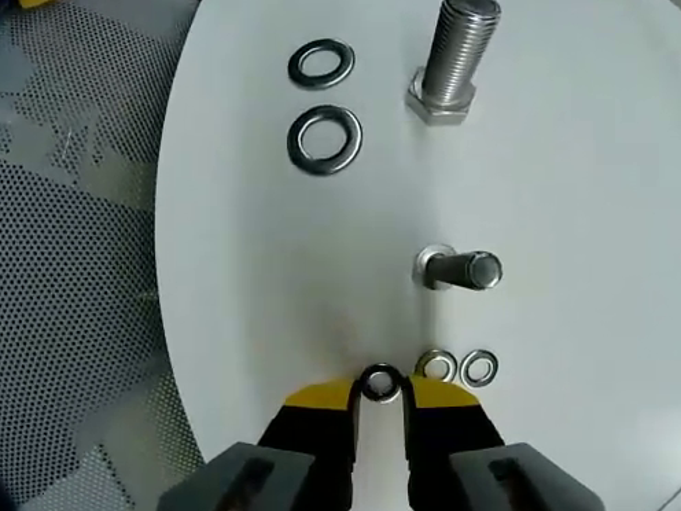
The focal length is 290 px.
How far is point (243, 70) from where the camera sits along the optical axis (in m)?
0.137

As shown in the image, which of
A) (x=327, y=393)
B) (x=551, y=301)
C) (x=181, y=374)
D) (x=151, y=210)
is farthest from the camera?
(x=151, y=210)

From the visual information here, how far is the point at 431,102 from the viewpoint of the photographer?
0.112 meters

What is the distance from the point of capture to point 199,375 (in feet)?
0.440

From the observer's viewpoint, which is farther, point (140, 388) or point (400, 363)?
point (140, 388)

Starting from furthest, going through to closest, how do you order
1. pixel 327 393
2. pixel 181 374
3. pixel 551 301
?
pixel 181 374, pixel 551 301, pixel 327 393

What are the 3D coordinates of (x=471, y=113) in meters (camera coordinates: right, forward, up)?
(0.063, 0.120, 0.070)

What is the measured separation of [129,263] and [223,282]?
0.286ft

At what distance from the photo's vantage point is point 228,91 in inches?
5.43

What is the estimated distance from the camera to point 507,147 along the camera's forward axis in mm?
117

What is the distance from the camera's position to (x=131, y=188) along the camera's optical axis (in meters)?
0.157

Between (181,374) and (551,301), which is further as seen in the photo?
(181,374)

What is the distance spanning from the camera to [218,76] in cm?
14.0

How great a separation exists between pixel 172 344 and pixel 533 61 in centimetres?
26.7

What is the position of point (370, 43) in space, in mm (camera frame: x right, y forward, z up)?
(13, 128, 117)

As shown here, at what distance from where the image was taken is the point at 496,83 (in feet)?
0.389

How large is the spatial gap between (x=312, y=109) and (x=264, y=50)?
61mm

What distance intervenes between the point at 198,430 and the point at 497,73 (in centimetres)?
26.6

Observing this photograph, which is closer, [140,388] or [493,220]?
[493,220]

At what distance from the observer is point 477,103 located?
0.120m

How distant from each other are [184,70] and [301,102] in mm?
99

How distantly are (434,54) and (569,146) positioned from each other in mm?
94

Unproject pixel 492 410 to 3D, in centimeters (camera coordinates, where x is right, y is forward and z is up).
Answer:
(7.3, 11.4, -7.8)
